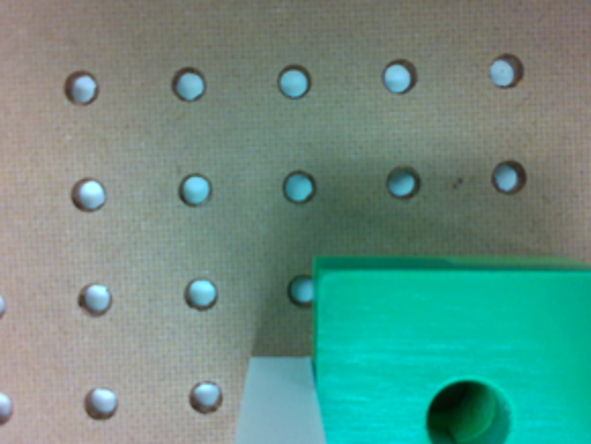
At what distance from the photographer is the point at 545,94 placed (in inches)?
5.89

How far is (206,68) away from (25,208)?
5.5cm

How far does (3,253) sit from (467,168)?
0.113m

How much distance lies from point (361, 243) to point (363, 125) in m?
0.029

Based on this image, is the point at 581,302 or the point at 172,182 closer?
the point at 581,302

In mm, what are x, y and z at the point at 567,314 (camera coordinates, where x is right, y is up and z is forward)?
(50, -17, 116)

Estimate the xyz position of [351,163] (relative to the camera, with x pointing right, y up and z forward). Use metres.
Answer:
(0.014, 0.014, 0.150)

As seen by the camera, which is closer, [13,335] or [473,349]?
[473,349]

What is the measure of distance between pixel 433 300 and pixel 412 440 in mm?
27

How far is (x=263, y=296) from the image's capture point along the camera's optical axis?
15.2cm

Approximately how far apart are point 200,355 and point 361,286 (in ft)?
0.180

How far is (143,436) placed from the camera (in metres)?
0.154

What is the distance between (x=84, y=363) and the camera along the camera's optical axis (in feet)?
0.501

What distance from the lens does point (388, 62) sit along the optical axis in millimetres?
149

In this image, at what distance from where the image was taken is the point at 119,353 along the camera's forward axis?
0.153 metres

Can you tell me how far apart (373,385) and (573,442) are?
3.9 centimetres

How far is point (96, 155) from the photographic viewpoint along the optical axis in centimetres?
15.0

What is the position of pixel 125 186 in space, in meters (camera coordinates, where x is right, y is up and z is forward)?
(-0.041, 0.009, 0.150)

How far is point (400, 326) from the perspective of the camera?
11.6cm

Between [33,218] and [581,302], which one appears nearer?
[581,302]

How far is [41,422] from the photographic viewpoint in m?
0.153
